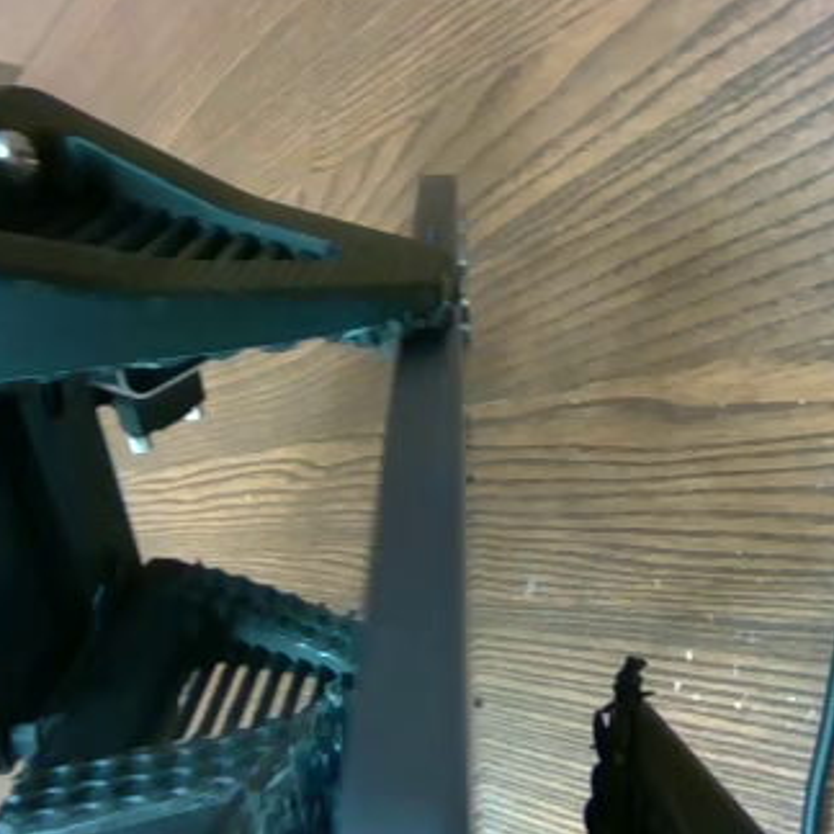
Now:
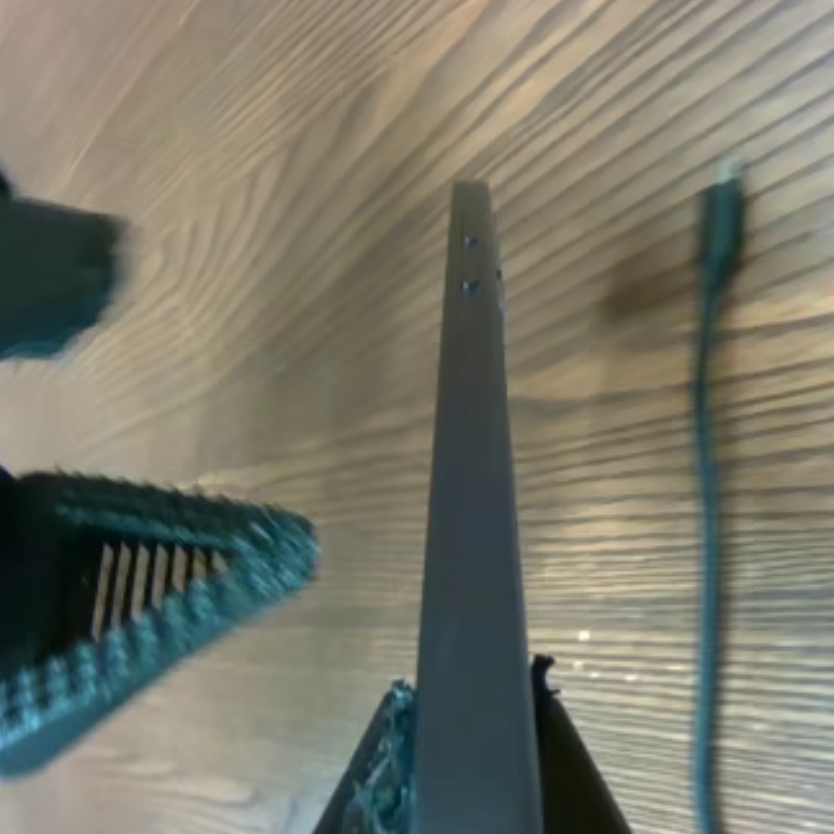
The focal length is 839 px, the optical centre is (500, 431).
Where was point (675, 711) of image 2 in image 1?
[787, 746]
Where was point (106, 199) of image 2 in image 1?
[212, 160]
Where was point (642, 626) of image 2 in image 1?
[758, 651]
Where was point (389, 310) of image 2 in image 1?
[510, 295]
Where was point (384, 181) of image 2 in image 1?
[522, 163]
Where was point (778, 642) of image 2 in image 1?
out of view
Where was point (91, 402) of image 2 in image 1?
hidden
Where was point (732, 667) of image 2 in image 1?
out of view
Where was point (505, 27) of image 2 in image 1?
[680, 14]
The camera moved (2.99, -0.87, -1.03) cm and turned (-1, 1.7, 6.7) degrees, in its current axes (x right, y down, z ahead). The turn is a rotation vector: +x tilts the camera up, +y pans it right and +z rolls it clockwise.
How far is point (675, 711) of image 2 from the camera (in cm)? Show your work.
Same point in image 1: (787, 746)
Lens distortion: small
Without the rotation = (787, 746) rotated by (1, -1.7, -6.7) degrees = (791, 693)
Disparity in x = 791 − 675 = 116 px
Pixels from centre = 791 − 500 = 291 px
Depth = (focal length × move right − pixels from centre × move ahead) / disparity = (839 × 2.99 − 291 × (-1.03)) / 116 = (2508.61 − (-299.73)) / 116 = 2808.34 / 116 = 24.2 cm
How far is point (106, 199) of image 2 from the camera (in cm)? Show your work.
Same point in image 1: (212, 160)
Lens distortion: small
Without the rotation = (212, 160) rotated by (1, -1.7, -6.7) degrees = (151, 178)
Disparity in x = 151 − 106 = 45 px
Pixels from centre = 151 − 500 = -349 px
Depth = (focal length × move right − pixels from centre × move ahead) / disparity = (839 × 2.99 − (-349) × (-1.03)) / 45 = (2508.61 − 359.47) / 45 = 2149.14 / 45 = 47.8 cm
